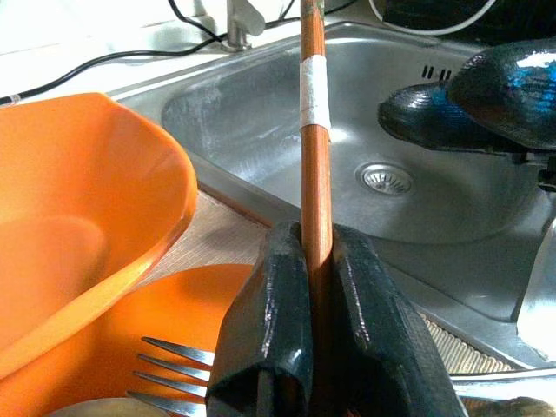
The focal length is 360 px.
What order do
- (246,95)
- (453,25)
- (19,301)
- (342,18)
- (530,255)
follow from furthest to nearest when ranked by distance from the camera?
(342,18)
(453,25)
(246,95)
(530,255)
(19,301)

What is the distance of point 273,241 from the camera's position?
83 mm

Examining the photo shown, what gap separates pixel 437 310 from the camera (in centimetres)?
17.1

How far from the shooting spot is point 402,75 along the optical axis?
58.5cm

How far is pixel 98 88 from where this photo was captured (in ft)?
1.216

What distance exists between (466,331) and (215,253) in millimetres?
132

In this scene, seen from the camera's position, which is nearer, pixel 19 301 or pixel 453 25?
pixel 19 301

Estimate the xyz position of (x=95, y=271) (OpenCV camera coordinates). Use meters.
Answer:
(-0.098, 0.032, 0.186)

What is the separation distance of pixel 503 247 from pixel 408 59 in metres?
0.455

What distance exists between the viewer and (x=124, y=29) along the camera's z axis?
41.7cm

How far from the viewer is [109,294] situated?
11.3 centimetres

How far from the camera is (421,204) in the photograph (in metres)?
0.547

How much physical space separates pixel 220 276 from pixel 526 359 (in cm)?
14.0

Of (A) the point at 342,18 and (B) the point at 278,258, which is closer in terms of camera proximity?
(B) the point at 278,258

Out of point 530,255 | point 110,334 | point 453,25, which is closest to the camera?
point 110,334

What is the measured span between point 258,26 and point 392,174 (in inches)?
12.63

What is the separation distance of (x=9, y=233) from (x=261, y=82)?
0.370m

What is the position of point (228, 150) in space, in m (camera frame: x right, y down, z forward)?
(-0.071, -0.083, 0.488)

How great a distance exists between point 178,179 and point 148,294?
0.182 feet

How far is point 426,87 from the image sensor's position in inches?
5.13

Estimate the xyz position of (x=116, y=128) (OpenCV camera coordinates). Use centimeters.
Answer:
(-9.9, -5.0, 21.3)

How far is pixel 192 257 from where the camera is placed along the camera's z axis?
0.643 ft

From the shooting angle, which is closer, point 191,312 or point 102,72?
point 191,312
